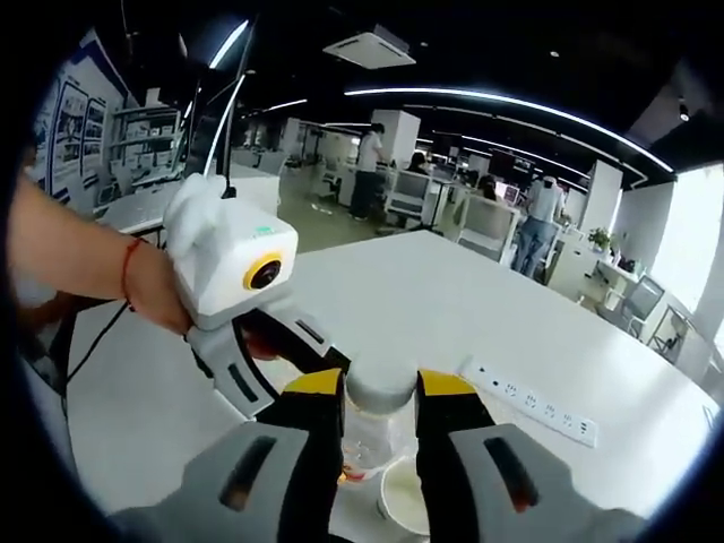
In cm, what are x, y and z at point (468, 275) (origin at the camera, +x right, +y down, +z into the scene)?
(27.1, 3.7, 65.1)

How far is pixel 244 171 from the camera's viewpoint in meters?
1.836

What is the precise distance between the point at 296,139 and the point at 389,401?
569.1 centimetres

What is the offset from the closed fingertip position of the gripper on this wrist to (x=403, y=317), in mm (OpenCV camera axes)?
(40, 44, 295)

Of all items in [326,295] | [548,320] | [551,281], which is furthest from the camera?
[551,281]

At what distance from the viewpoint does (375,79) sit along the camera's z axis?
3743 mm

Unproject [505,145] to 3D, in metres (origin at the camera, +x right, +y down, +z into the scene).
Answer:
(2.995, -2.695, 4.422)

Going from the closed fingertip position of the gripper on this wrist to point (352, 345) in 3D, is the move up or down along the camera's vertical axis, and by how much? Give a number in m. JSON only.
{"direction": "down", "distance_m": 0.067}

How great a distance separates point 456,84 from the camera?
10.005ft

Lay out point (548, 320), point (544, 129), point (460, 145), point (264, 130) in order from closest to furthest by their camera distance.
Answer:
point (548, 320)
point (460, 145)
point (544, 129)
point (264, 130)

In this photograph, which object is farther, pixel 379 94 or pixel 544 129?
pixel 379 94

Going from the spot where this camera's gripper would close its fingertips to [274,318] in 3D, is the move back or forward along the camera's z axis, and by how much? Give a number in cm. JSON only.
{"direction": "forward", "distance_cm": 2.6}

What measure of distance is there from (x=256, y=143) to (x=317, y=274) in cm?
534.5

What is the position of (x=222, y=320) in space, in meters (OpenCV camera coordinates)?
(-0.085, 0.033, 0.111)

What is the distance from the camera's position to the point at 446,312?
460 millimetres

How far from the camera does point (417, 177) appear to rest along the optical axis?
260.5 cm

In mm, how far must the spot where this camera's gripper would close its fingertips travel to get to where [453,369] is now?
246

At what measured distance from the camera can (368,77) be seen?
3663 mm

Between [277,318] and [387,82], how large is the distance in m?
5.048

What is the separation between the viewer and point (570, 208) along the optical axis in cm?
396.2

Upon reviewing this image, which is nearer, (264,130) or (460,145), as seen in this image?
(460,145)

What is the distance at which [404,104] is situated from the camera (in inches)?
189.09

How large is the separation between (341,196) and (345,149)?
51.79 inches

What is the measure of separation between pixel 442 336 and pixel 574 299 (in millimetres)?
2924

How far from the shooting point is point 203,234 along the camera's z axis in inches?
3.71

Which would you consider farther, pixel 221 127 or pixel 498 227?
pixel 498 227

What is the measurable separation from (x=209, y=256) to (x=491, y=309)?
21.44 inches
